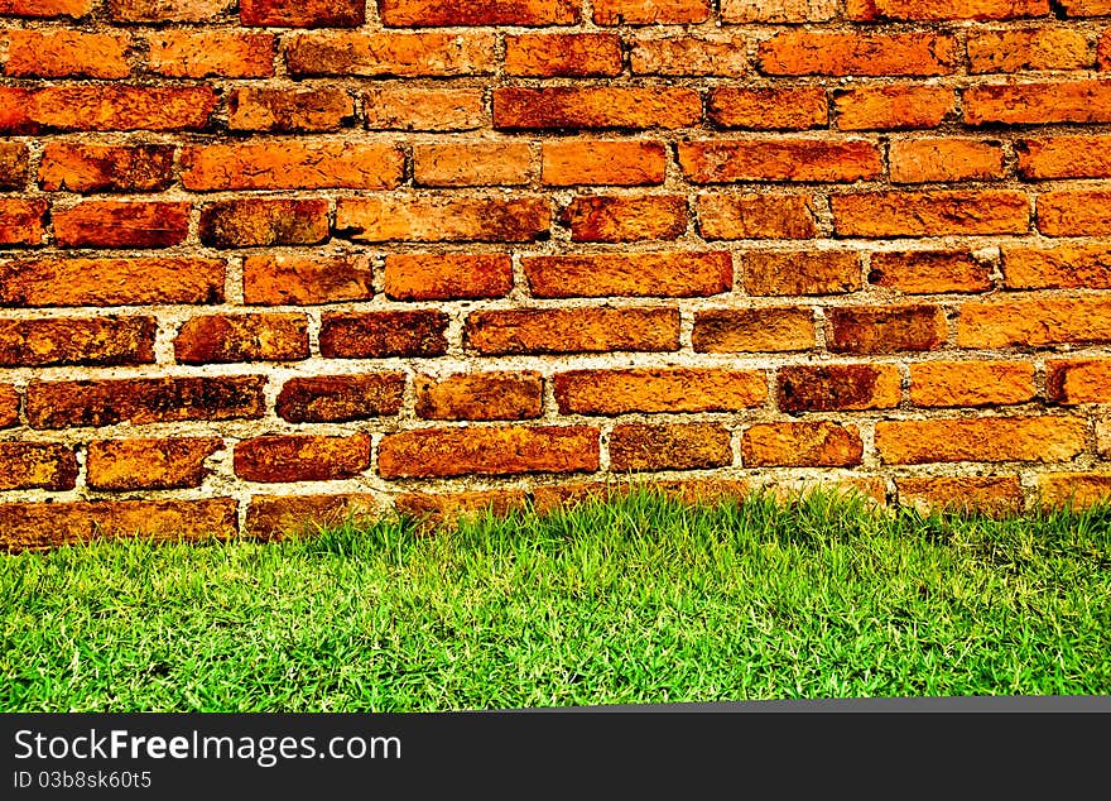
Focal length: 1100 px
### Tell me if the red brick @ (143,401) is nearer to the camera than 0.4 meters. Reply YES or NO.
NO.

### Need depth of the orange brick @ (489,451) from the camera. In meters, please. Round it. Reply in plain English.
From the lens, the orange brick @ (489,451) is about 1.08 meters away.

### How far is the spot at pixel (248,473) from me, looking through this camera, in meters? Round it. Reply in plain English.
The camera is separated from the spot at pixel (248,473) by 1.06 meters.

